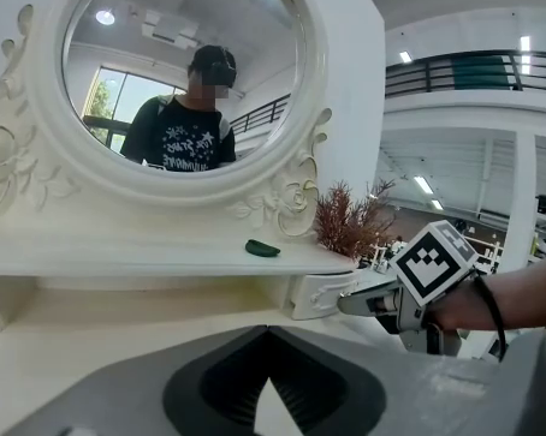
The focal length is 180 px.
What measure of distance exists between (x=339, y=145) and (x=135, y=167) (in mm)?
465

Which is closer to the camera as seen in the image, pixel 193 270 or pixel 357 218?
pixel 193 270

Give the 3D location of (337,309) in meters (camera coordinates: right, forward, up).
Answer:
(0.122, 0.305, -0.169)

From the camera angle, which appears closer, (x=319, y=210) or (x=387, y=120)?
(x=319, y=210)

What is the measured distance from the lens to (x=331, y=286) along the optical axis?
290 mm

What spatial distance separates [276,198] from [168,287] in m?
0.250

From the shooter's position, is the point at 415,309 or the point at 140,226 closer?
the point at 415,309

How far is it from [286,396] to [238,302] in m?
0.222

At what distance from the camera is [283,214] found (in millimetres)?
369

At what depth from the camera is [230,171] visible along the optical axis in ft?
0.920

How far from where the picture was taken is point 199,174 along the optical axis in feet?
0.834

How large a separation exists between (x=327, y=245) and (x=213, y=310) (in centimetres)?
29.3

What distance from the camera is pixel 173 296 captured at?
24.4 cm

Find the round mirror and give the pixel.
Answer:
(184,53)

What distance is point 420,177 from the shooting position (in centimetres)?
337.9

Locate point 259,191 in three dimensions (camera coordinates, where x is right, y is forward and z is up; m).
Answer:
(-0.025, 0.330, 0.048)

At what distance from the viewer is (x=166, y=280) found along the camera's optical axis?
0.252 metres

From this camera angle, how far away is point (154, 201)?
0.726 ft
